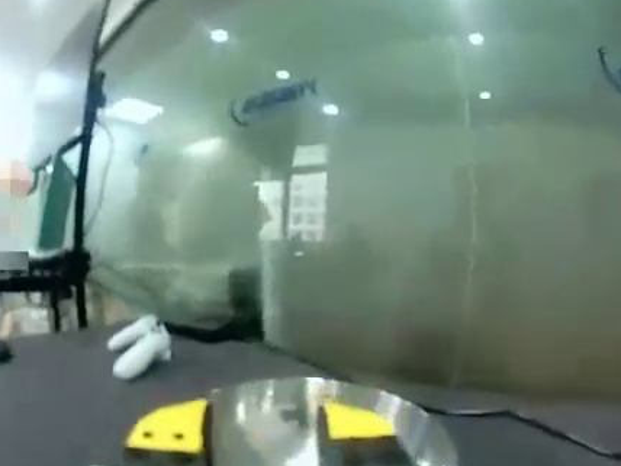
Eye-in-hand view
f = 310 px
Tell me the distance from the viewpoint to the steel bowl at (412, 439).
0.182 meters.
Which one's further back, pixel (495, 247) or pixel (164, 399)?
Pixel (495, 247).
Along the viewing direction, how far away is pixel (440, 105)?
0.431 meters.
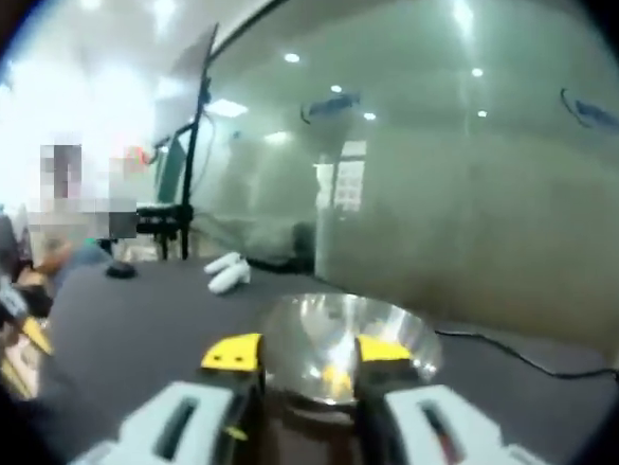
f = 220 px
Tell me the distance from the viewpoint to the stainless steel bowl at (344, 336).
0.252 meters.
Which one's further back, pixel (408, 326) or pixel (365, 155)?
Pixel (365, 155).
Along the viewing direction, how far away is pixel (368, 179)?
0.547 meters.
